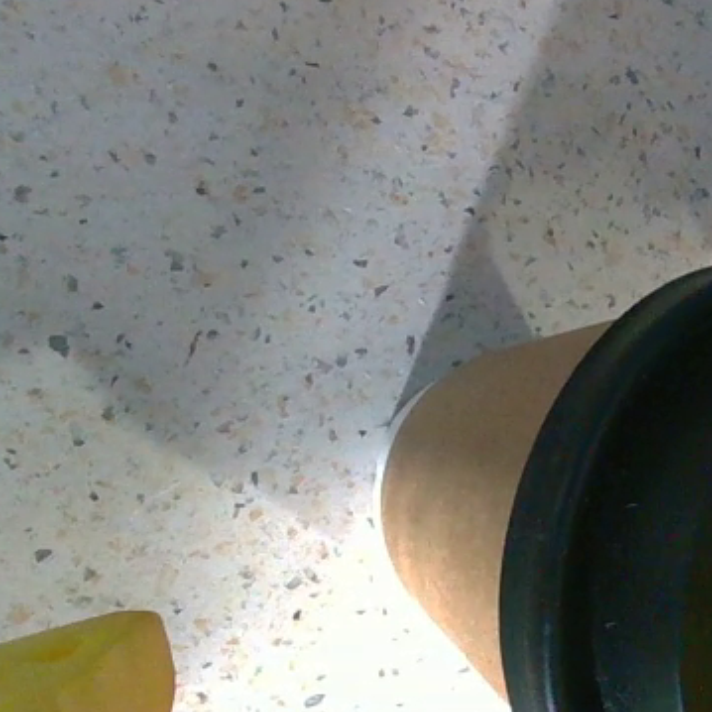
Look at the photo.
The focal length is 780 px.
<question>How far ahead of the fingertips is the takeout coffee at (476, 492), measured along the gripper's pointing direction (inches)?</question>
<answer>1.2 inches in the pointing direction.</answer>
